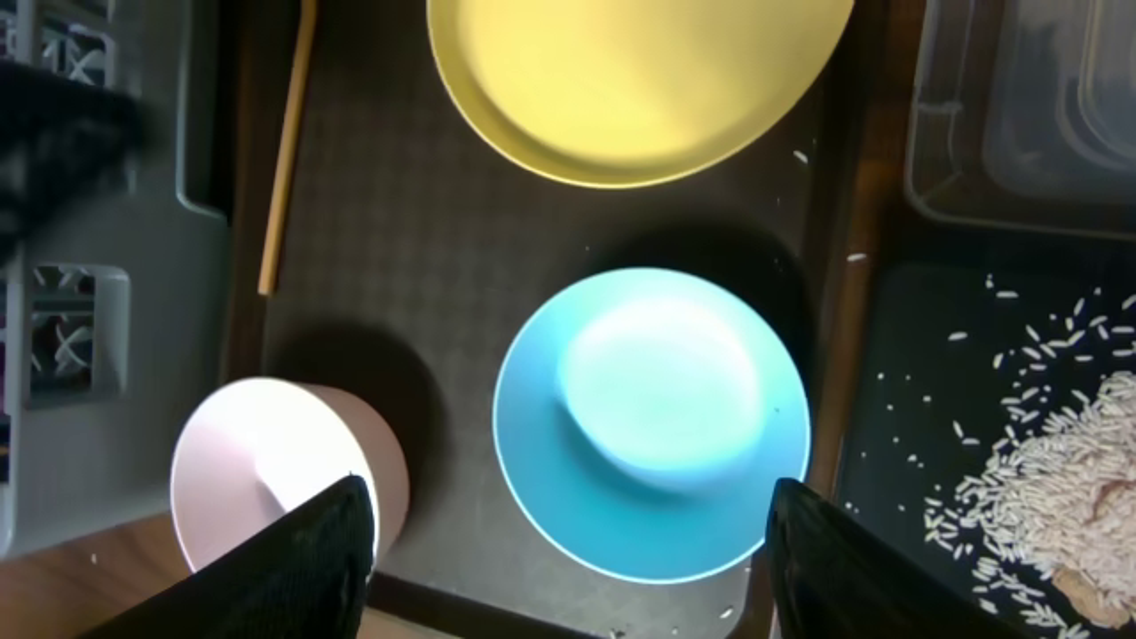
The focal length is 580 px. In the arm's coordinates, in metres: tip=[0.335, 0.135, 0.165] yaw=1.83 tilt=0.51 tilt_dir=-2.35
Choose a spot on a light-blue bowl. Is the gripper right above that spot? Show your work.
Light-blue bowl: at (652, 426)
Spot straight below the gripper: (667, 397)
Gap right in the picture ≈ -0.007 m
Gap up in the picture ≈ -0.015 m
Picture right, in the arm's axes = (cos(yaw), sin(yaw)) = (cos(1.83), sin(1.83)) = (-0.256, 0.967)
Picture up, in the arm's axes = (-sin(yaw), cos(yaw)) = (-0.967, -0.256)
Move = gap right * picture right + gap up * picture up = -0.007 * (-0.256, 0.967) + (-0.015) * (-0.967, -0.256) = (0.016, -0.003) m
New position = tip + move = (0.335, 0.135) + (0.016, -0.003) = (0.351, 0.132) m
Length of the move = sqrt(0.016^2 + (-0.003)^2) = 0.016 m
Lined up (within 0.02 m)? 0.016 < 0.02, so yes
